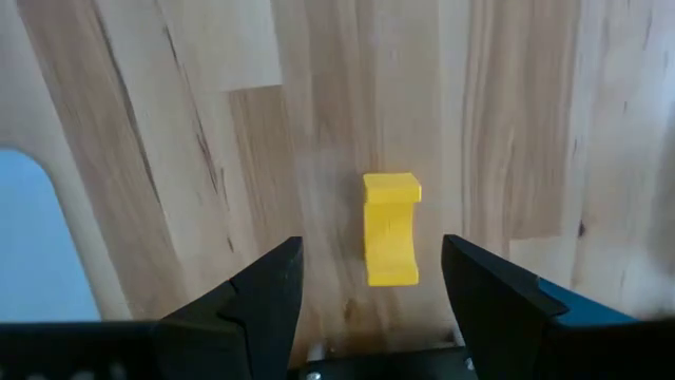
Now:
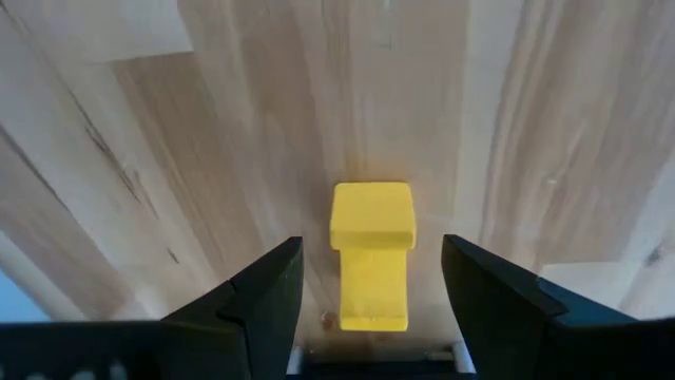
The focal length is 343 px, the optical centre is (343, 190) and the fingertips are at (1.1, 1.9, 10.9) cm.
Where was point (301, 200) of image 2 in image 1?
[337, 187]
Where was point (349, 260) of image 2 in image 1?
[372, 231]
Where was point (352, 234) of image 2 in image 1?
[377, 207]
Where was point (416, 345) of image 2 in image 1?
[421, 334]
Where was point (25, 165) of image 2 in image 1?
[143, 163]
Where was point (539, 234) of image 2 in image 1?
[502, 212]
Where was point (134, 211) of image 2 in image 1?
[212, 203]
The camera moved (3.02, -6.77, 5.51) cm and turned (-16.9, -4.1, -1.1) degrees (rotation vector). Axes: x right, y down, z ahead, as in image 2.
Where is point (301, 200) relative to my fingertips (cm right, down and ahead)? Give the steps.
In image 1: (337, 187)
Lens distortion: small
Corrected for the turn = (337, 187) rotated by (16.9, 4.1, 1.1) degrees = (363, 83)
Parallax in y = 83 - 200 = -117 px
Pixels from centre = 83 - 190 = -107 px
Depth = (focal length × move down - pixels from centre × move ahead) / parallax = (343 × (-6.77) - (-107) × 5.51) / (-117) = (-2322.11 - (-589.57)) / (-117) = -1732.54 / (-117) = 14.8 cm
Right of the camera = (x - centre x) × depth / focal length = (301 - 343) × 14.8 / 343 = -1.8 cm
Down from the camera = (y - centre y) × depth / focal length = (200 - 190) × 14.8 / 343 = 0.4 cm
From the fingertips = (right, down, depth) - fingertips = (-1.8, 0.4, 14.8) - (1.1, 1.9, 10.9) = (-2.9, -1.5, 3.9) cm
Between the fingers? no
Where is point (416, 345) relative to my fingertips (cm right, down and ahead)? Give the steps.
In image 1: (421, 334)
Lens distortion: small
Corrected for the turn = (421, 334) rotated by (16.9, 4.1, 1.1) degrees = (439, 228)
Parallax in y = 228 - 345 = -117 px
Pixels from centre = 228 - 190 = 38 px
Depth = (focal length × move down - pixels from centre × move ahead) / parallax = (343 × (-6.77) - 38 × 5.51) / (-117) = (-2322.11 - 209.38) / (-117) = -2531.49 / (-117) = 21.6 cm
Right of the camera = (x - centre x) × depth / focal length = (416 - 343) × 21.6 / 343 = 4.6 cm
Down from the camera = (y - centre y) × depth / focal length = (345 - 190) × 21.6 / 343 = 9.8 cm
From the fingertips = (right, down, depth) - fingertips = (4.6, 9.8, 21.6) - (1.1, 1.9, 10.9) = (3.5, 7.9, 10.7) cm
Between the fingers? no
